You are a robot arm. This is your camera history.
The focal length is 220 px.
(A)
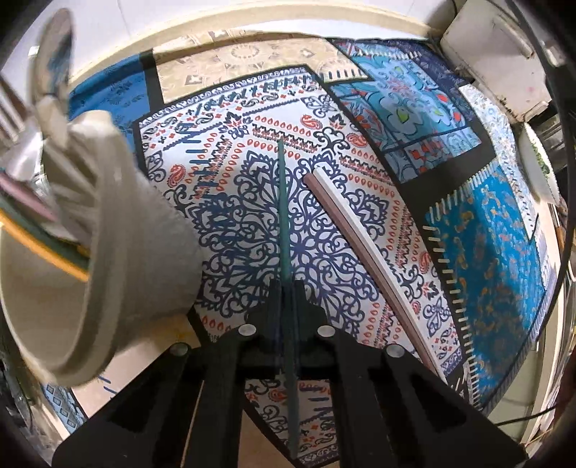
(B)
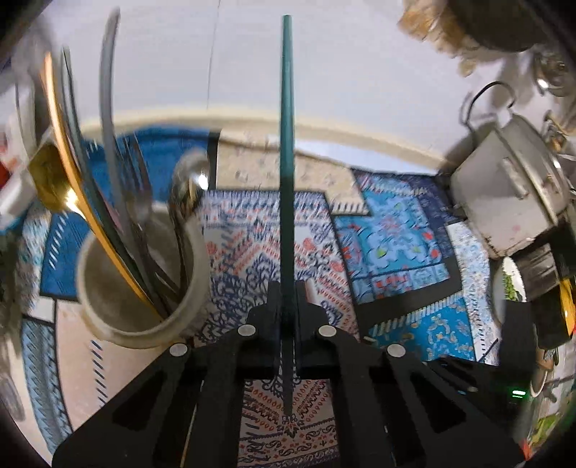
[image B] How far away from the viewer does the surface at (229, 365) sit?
2 inches
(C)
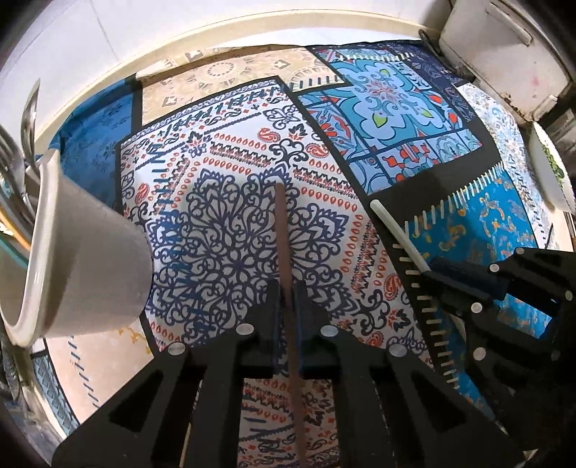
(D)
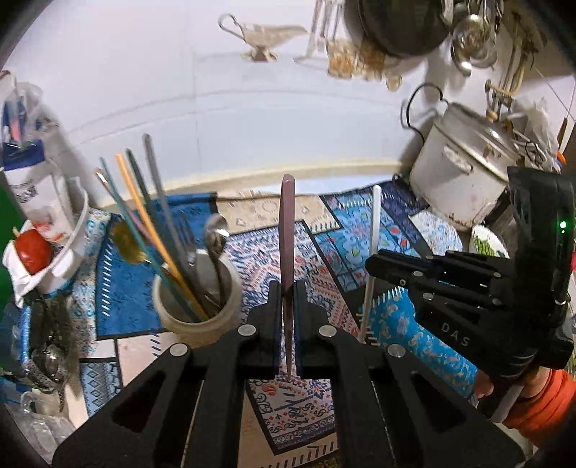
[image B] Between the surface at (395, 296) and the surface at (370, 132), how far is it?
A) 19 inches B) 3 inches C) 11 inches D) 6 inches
C) 11 inches
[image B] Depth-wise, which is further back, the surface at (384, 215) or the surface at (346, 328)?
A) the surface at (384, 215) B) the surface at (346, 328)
A) the surface at (384, 215)
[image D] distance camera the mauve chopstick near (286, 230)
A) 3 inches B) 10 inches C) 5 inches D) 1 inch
C) 5 inches
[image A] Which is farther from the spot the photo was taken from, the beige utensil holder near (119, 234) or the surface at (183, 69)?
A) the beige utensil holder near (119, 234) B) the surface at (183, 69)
B) the surface at (183, 69)
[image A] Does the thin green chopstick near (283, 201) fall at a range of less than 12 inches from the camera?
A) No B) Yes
B) Yes
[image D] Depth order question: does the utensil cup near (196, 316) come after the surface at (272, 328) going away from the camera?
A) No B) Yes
B) Yes
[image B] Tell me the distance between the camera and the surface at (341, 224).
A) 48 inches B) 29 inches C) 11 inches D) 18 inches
C) 11 inches
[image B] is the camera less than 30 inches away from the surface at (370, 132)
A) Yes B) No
A) Yes
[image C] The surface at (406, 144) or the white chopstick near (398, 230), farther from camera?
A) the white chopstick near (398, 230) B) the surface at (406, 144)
B) the surface at (406, 144)
